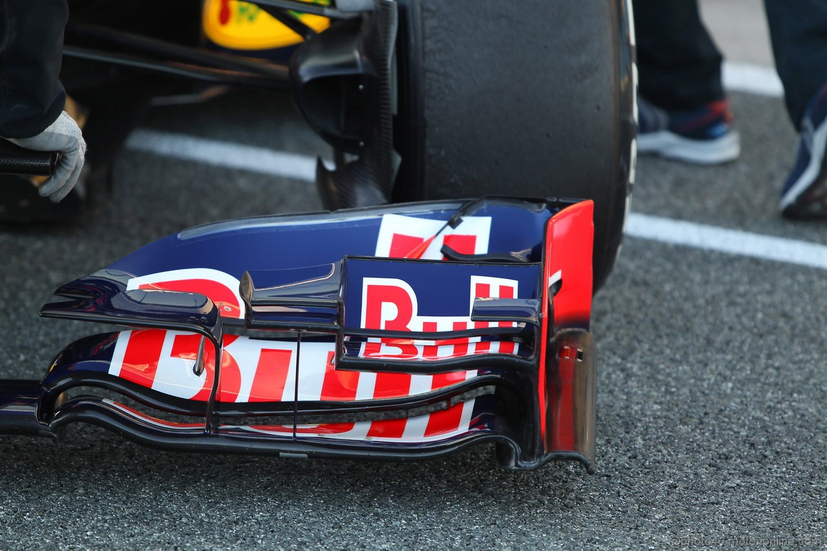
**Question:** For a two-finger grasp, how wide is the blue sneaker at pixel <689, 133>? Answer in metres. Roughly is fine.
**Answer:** 0.09

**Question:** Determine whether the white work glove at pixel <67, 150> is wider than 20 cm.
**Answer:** no

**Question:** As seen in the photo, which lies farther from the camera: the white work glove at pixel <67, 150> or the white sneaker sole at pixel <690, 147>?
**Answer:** white sneaker sole

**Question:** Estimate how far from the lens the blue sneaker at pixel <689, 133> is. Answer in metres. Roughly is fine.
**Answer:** 2.50

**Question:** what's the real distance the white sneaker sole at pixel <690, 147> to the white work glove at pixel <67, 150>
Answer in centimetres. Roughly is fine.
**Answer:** 127

